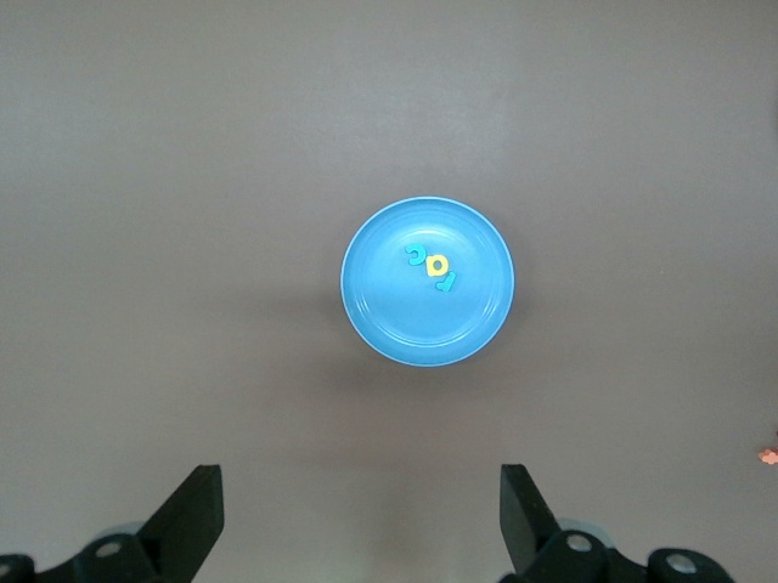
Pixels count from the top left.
Am I right that the blue plate at [428, 267] is wider than 300 millimetres? (yes/no)
=> No.
